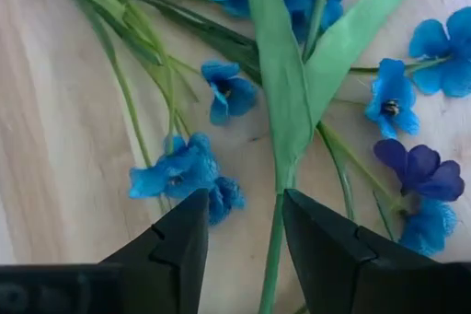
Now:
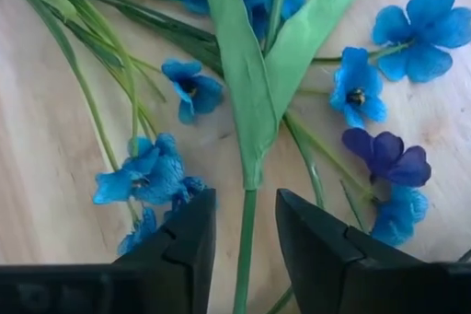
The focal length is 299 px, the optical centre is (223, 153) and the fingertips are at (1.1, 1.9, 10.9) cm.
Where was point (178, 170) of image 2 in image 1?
[213, 170]
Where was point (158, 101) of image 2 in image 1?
[191, 101]
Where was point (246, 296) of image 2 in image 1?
[272, 298]
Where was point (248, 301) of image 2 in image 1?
[274, 303]
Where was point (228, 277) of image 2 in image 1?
[252, 280]
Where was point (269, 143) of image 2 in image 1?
[304, 148]
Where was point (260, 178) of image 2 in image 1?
[293, 182]
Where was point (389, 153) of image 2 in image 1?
[423, 166]
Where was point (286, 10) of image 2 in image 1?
[325, 18]
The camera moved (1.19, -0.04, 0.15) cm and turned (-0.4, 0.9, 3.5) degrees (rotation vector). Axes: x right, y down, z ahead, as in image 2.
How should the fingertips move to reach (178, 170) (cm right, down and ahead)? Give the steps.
Same point in image 1: (213, 170)
Lens distortion: small
With the camera's turn undone = (213, 170) rotated by (0.4, -0.9, -3.5) degrees = (209, 169)
Parallax in x = 209 - 178 = 31 px
Pixels from centre = 209 - 223 = -14 px
Depth = (focal length * move right - pixels from centre * move ahead) / parallax = (299 * 1.19 - (-14) * 0.15) / 31 = (355.81 - (-2.1)) / 31 = 357.91 / 31 = 11.5 cm
Right of the camera = (x - centre x) * depth / focal length = (178 - 223) * 11.5 / 299 = -1.7 cm
Down from the camera = (y - centre y) * depth / focal length = (170 - 153) * 11.5 / 299 = 0.7 cm
From the fingertips = (right, down, depth) - fingertips = (-1.7, 0.7, 11.5) - (1.1, 1.9, 10.9) = (-2.8, -1.2, 0.6) cm
Between the fingers? maybe
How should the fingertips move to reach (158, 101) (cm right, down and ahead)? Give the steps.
Same point in image 1: (191, 101)
Lens distortion: small
With the camera's turn undone = (191, 101) rotated by (0.4, -0.9, -3.5) degrees = (183, 101)
Parallax in x = 183 - 158 = 25 px
Pixels from centre = 183 - 223 = -40 px
Depth = (focal length * move right - pixels from centre * move ahead) / parallax = (299 * 1.19 - (-40) * 0.15) / 25 = (355.81 - (-6)) / 25 = 361.81 / 25 = 14.5 cm
Right of the camera = (x - centre x) * depth / focal length = (158 - 223) * 14.5 / 299 = -3.2 cm
Down from the camera = (y - centre y) * depth / focal length = (101 - 153) * 14.5 / 299 = -2.5 cm
From the fingertips = (right, down, depth) - fingertips = (-3.2, -2.5, 14.5) - (1.1, 1.9, 10.9) = (-4.3, -4.4, 3.6) cm
Between the fingers? no
